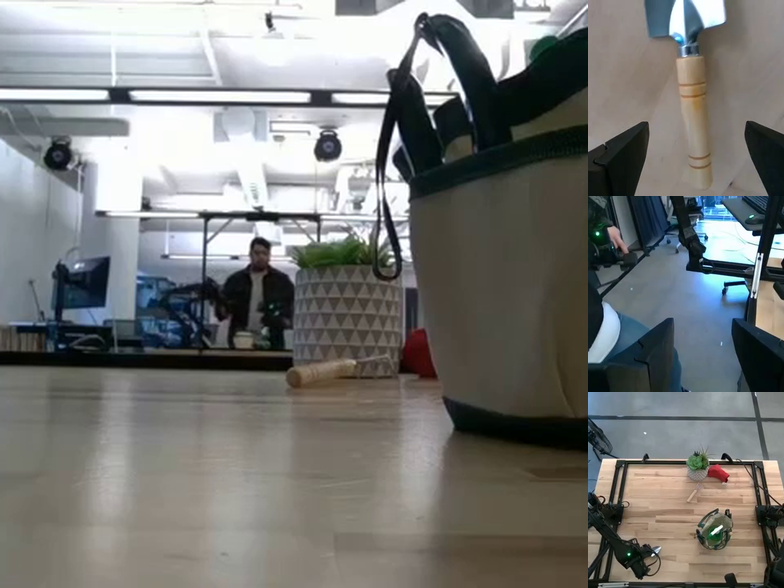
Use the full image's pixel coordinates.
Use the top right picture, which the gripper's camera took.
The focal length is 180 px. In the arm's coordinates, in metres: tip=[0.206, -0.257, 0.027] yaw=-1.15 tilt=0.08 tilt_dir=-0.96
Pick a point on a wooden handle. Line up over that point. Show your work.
Wooden handle: pixel (691, 109)
Spot straight below the gripper: (694, 125)
Offset right in the picture ≈ -0.002 m
Offset up in the picture ≈ 0.011 m
Picture right, in the arm's axes = (cos(yaw), sin(yaw)) = (cos(-1.15), sin(-1.15)) = (0.408, -0.913)
Picture up, in the arm's axes = (-sin(yaw), cos(yaw)) = (0.913, 0.408)
Move = offset right × picture right + offset up × picture up = -0.002 × (0.408, -0.913) + 0.011 × (0.913, 0.408) = (0.009, 0.006) m
Goal = tip + move = (0.206, -0.257) + (0.009, 0.006) = (0.215, -0.251) m
Length of the move = √(0.009² + 0.006²) = 0.011 m
Lined up before moving (within 0.02 m)? 0.011 < 0.02, so yes
